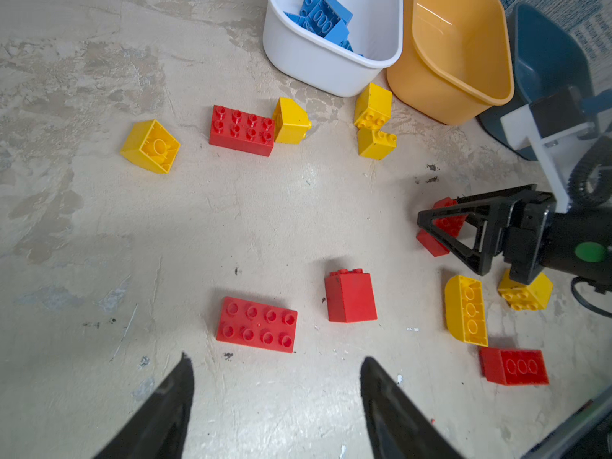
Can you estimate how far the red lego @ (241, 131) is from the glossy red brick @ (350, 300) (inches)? ~7.2 inches
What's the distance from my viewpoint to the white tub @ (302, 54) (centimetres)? ~27.9 centimetres
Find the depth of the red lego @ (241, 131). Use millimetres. ~256 millimetres
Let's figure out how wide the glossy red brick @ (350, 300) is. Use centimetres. ~4.3 centimetres
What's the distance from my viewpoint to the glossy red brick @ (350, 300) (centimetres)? ~22.5 centimetres
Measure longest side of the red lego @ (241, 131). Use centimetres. ~6.1 centimetres
